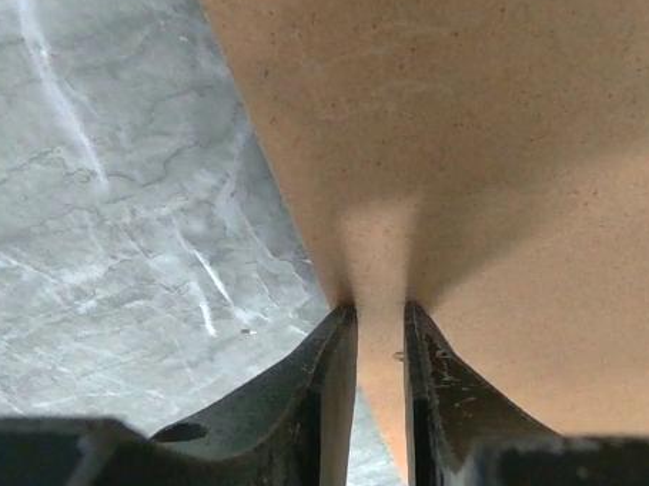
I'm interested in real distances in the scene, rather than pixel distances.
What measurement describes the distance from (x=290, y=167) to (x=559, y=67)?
0.049m

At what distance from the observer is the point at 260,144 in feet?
0.360

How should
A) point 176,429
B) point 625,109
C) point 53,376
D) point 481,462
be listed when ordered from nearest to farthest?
1. point 481,462
2. point 176,429
3. point 625,109
4. point 53,376

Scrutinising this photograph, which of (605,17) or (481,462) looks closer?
(481,462)

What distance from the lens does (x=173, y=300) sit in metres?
0.148

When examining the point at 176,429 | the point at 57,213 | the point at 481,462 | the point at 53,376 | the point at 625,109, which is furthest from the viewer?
the point at 53,376

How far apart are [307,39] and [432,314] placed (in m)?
0.081

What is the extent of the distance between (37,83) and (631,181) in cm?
10.4

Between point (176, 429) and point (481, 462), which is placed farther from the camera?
point (176, 429)

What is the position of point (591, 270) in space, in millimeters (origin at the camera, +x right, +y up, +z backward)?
(61, -6, -134)

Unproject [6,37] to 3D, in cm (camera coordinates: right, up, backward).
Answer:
(-4.5, 2.9, -9.3)

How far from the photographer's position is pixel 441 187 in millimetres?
116

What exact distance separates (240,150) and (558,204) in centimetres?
6.2

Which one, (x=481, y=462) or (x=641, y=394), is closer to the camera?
(x=481, y=462)

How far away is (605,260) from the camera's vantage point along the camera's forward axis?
5.18 inches

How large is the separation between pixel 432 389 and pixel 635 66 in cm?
6.0

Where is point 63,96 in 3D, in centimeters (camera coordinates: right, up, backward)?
(-4.0, 2.3, -10.2)

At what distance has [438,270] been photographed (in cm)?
13.6

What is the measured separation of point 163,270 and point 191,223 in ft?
0.058

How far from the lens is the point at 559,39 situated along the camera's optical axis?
3.50 inches

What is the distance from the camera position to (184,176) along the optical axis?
0.380 ft

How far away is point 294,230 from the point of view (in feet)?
0.422

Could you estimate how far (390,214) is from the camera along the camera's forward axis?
12.2 cm
